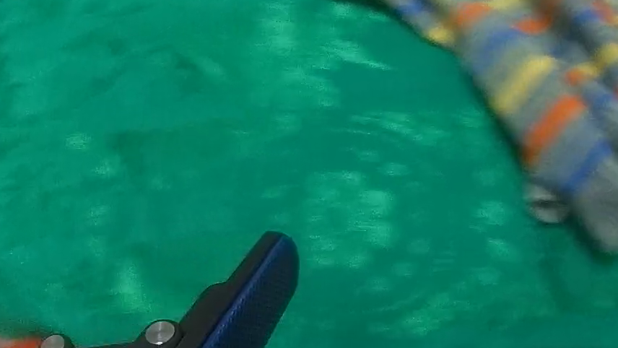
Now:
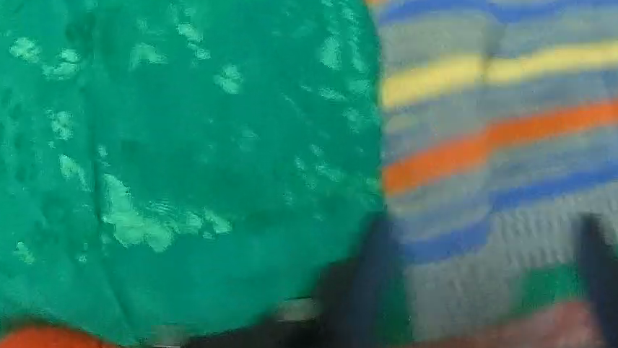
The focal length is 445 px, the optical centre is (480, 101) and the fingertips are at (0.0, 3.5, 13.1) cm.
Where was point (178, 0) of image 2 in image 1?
[191, 144]
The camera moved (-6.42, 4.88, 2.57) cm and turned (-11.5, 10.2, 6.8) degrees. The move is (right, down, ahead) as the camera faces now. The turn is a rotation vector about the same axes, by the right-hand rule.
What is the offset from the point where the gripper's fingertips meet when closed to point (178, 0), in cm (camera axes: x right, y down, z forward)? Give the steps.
Same point in image 1: (191, 144)
Lens distortion: too large to triangulate
Depth ≈ 15.4 cm
Right of the camera ≈ -12.9 cm
Down from the camera ≈ -4.3 cm
From the fingertips = (right, down, depth) - fingertips = (-12.9, -4.3, 15.4) - (0.0, 3.5, 13.1) = (-12.9, -7.8, 2.3) cm
Is that point where the fingertips would close? no
